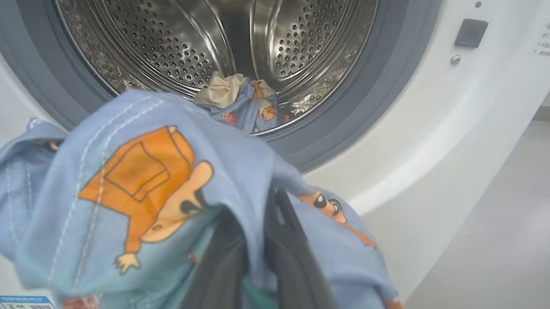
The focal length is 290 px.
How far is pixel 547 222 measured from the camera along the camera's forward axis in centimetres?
77.8

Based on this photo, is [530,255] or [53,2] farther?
[530,255]

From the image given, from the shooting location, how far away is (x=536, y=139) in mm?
1188

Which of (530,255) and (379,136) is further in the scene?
(530,255)

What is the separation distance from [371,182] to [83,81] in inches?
12.20

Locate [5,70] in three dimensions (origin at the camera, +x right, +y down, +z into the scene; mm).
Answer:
(-205, -64, 210)

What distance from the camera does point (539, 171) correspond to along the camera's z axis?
98.8 centimetres

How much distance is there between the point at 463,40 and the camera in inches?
9.63

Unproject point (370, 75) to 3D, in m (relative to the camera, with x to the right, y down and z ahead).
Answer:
(0.086, -0.071, 0.266)

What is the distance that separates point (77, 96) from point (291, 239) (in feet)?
0.81

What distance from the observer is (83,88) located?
266 millimetres

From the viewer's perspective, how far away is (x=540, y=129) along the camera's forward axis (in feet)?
4.14

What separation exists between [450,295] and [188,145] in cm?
66.5

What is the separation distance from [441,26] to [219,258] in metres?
0.26

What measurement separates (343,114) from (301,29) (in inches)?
14.46

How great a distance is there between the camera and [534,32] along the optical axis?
0.750 ft

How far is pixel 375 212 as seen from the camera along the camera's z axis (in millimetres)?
326

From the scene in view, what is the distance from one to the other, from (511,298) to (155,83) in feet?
2.72

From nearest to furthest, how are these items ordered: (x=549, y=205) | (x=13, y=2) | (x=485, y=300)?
1. (x=13, y=2)
2. (x=485, y=300)
3. (x=549, y=205)

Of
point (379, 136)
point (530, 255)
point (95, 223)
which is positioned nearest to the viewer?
point (95, 223)

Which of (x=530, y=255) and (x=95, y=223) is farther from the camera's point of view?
(x=530, y=255)

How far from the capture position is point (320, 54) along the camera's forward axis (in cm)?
61.2

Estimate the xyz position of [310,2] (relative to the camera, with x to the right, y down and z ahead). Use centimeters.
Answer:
(6.7, -29.0, 55.5)
